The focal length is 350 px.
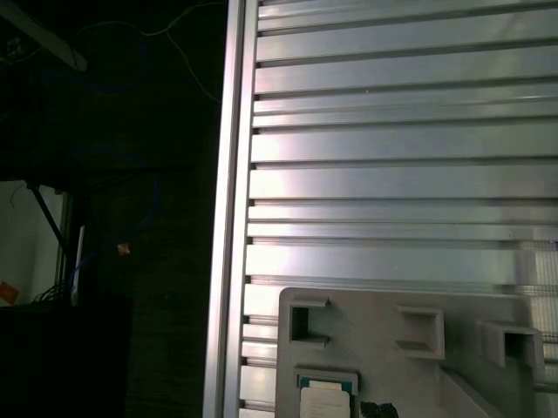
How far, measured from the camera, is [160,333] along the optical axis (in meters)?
1.308

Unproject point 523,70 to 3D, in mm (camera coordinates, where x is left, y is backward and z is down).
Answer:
(-240, -336, -141)

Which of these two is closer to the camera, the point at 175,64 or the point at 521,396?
the point at 521,396

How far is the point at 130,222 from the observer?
4.397 ft

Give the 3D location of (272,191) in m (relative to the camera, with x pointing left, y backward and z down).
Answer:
(0.007, -0.345, -0.023)

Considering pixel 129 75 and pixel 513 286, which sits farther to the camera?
pixel 129 75

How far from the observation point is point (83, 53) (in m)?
1.414

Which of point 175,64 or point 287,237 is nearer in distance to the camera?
point 287,237

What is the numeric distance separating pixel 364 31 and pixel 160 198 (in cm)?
113.6

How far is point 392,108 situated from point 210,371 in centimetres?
31.3

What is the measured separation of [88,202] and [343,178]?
130.5 centimetres

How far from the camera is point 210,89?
4.550 ft

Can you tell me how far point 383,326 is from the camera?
33.0 centimetres

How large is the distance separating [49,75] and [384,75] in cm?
156.1

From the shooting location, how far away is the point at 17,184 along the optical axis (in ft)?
4.141

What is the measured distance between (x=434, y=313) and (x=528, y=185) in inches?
6.05

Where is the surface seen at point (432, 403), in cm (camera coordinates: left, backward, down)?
(-14.6, -32.5, 18.1)

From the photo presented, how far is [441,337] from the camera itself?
30.7cm

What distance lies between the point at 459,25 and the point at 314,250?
26.7cm

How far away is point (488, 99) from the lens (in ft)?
1.108

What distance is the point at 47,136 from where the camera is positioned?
4.588 feet
